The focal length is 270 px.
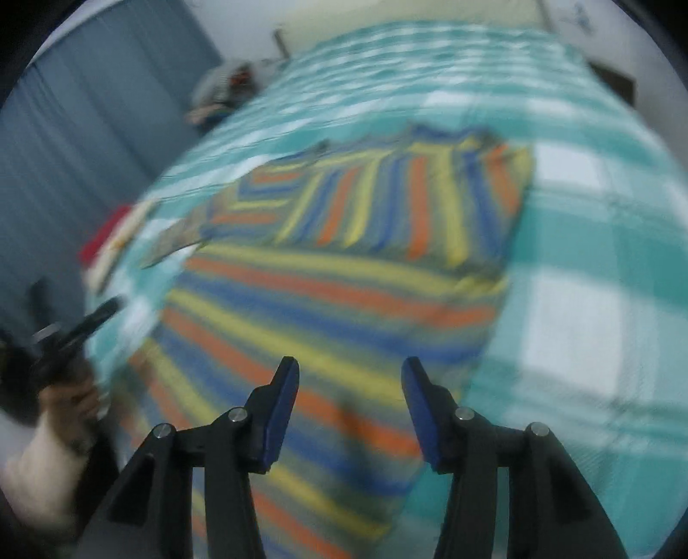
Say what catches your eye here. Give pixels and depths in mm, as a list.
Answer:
- folded sleeve (409,202): 215 mm

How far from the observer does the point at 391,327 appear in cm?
16.3

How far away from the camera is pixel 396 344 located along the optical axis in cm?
15.6

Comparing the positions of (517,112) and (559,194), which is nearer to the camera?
(559,194)

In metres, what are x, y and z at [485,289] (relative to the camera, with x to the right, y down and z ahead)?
(0.087, -0.004, 0.150)

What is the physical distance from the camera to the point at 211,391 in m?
0.19

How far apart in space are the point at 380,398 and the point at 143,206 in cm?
97.9

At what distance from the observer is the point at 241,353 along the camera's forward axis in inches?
7.93

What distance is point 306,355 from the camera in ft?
0.58

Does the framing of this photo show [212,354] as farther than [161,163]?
No

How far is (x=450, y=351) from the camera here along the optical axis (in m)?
0.14

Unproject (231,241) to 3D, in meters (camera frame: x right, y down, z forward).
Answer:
(-0.149, -0.069, 0.311)

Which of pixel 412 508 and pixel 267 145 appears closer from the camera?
pixel 412 508

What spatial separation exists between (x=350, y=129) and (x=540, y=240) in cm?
32.8

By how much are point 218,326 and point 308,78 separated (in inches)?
55.18

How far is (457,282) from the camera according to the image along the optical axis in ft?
0.53

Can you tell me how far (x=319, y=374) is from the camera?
0.17m

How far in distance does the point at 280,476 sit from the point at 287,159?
1.387ft
